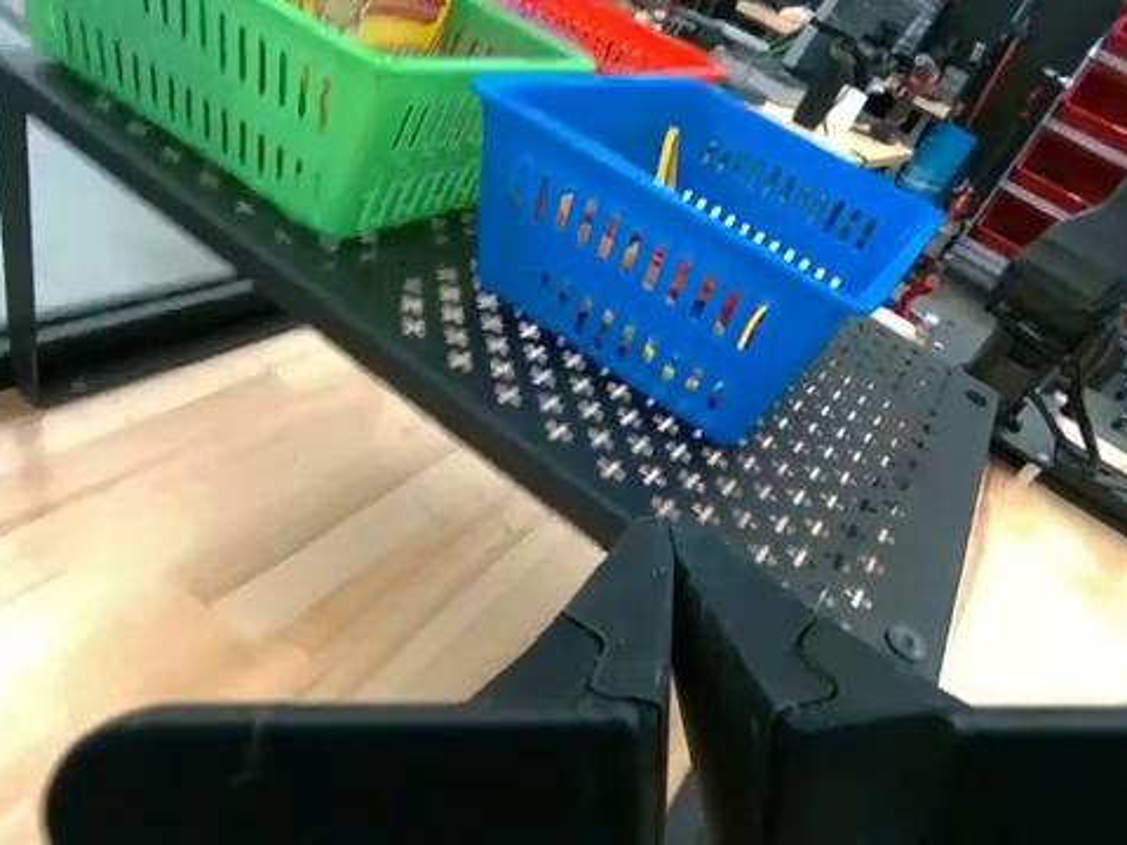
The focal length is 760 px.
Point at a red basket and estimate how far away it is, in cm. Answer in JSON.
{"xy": [628, 48], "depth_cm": 36.2}
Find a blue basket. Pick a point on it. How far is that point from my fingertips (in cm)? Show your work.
Where the fingertips would meet: at (670, 562), depth ≈ 11.0 cm
Blue basket: at (700, 280), depth ≈ 18.0 cm
Forward = object depth - fingertip depth = 18.0 - 11.0 = 7.0 cm
Right of the fingertips ≈ 1.4 cm
Down from the fingertips ≈ -5.4 cm
Distance = √(forward² + right² + down²) = √(7.0² + 1.4² + (-5.4)²) = 9.0 cm
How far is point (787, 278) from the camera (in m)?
0.167
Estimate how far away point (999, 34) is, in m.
3.427
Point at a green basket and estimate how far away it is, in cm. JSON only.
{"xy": [336, 120], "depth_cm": 18.7}
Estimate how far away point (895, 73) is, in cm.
224.2
